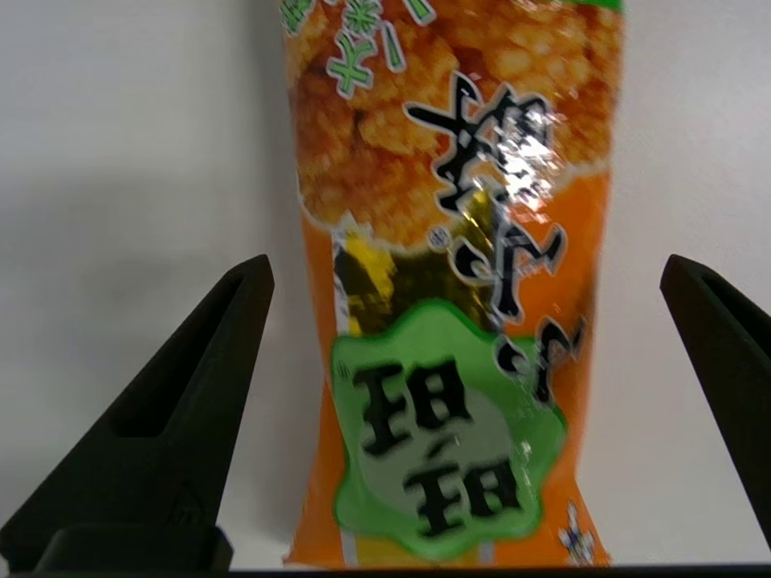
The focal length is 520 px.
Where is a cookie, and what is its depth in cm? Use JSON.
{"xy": [459, 282], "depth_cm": 12.5}
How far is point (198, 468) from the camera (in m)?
0.081
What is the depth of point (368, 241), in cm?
12.5
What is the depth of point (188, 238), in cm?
17.3
